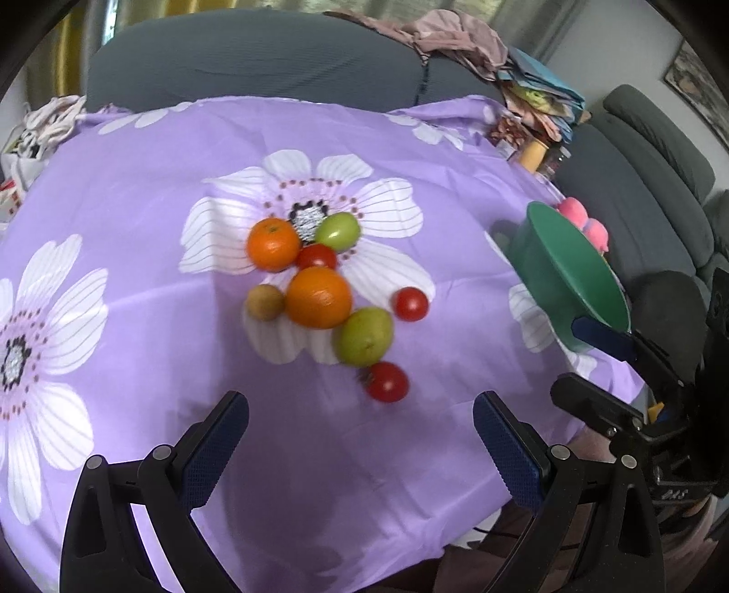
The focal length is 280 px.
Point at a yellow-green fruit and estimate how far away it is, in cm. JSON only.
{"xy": [363, 340], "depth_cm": 17.7}
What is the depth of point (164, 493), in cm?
4.6
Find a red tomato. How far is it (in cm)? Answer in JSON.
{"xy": [411, 305], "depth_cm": 21.9}
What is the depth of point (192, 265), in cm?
16.6
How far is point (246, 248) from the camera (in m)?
0.20
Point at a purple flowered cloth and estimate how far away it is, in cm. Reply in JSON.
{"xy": [127, 270], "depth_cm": 15.9}
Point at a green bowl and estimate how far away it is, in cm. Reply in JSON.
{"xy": [560, 285], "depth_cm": 22.2}
